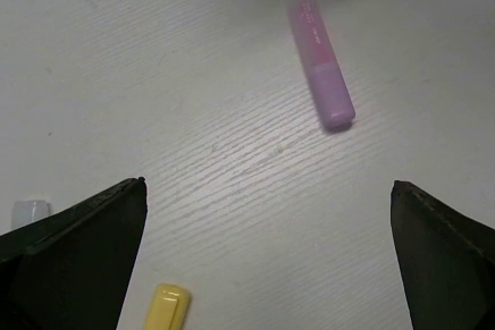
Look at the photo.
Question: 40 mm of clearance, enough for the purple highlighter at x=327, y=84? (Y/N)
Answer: Y.

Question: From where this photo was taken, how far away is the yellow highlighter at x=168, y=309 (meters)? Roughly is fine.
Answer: About 0.29 m.

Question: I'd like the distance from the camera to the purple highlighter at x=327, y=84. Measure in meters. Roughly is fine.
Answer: About 0.32 m.

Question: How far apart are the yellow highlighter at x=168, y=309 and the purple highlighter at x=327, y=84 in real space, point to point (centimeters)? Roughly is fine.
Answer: About 19 cm.

